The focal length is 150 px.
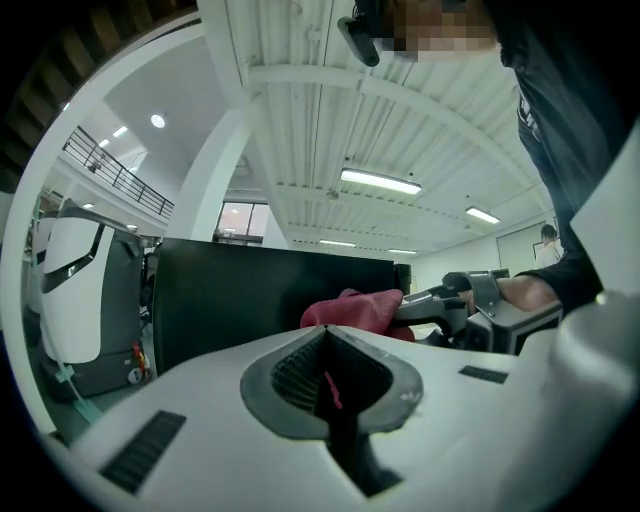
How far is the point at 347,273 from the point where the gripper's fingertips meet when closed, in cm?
10.9

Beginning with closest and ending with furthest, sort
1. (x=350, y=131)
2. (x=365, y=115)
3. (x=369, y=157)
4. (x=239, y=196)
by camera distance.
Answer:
(x=365, y=115), (x=350, y=131), (x=369, y=157), (x=239, y=196)

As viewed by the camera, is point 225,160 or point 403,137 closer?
point 225,160

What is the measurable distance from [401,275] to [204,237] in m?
1.166

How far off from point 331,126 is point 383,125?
623 mm

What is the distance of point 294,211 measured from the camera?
149.94 inches

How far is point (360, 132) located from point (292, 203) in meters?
2.217

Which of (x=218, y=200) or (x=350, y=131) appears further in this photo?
(x=350, y=131)

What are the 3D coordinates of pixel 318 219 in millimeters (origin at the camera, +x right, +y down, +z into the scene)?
(-163, -885, 4148)

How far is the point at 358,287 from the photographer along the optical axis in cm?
21.3

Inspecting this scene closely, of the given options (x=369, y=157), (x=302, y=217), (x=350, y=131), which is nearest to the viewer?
(x=350, y=131)

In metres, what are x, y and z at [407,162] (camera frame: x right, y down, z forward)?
(1.239, -1.327, 1.903)

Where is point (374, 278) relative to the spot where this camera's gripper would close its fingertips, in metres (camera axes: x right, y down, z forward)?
(0.066, -0.013, 0.106)

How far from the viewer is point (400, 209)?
117.72 inches

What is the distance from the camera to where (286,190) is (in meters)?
2.748

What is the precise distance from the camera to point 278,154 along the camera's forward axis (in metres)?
2.011

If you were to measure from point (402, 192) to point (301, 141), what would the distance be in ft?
6.646

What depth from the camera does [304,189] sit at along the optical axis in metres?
2.779

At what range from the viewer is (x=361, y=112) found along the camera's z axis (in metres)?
1.301

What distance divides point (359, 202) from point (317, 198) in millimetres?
832

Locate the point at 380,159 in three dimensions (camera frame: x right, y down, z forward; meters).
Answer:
(0.823, -1.349, 1.949)

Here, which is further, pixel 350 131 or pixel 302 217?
pixel 302 217

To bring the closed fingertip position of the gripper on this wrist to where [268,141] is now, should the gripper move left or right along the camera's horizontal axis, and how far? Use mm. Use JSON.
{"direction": "left", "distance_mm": 768}

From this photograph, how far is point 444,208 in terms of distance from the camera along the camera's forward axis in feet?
9.369

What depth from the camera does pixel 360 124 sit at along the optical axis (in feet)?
4.781

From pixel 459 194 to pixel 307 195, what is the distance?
301.6 centimetres
